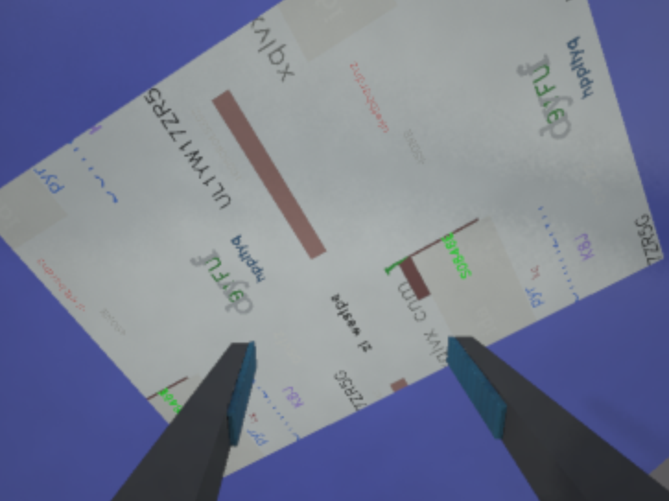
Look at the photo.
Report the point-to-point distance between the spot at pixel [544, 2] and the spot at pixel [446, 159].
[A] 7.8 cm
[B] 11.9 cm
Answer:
[A] 7.8 cm
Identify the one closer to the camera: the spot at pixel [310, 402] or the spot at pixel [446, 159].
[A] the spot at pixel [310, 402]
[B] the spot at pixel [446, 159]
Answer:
[B] the spot at pixel [446, 159]
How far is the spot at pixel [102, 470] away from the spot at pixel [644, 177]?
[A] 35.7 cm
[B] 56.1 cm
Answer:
[A] 35.7 cm
